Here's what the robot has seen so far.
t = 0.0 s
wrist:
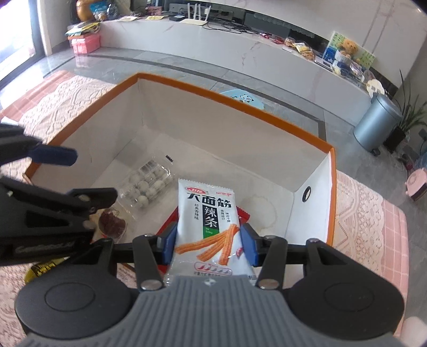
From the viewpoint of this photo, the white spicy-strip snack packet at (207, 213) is 15.5 cm away.
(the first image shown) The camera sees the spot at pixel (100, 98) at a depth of 20.7 cm.
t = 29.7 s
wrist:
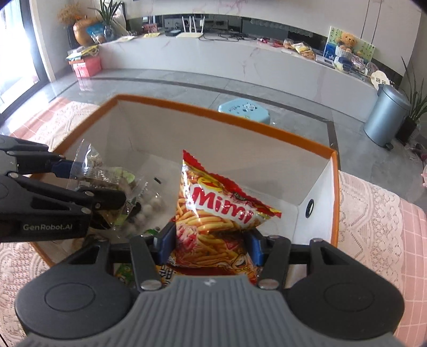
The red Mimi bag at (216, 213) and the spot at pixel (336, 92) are 146.6 cm apart.
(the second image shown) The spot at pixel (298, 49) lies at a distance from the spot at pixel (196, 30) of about 81.8 cm.
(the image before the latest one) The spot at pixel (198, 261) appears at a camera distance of 11.7 cm.
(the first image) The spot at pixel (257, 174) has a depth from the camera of 31.1 cm.
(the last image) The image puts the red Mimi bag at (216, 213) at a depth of 11.3 cm.
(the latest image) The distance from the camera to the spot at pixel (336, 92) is 110.7 cm.
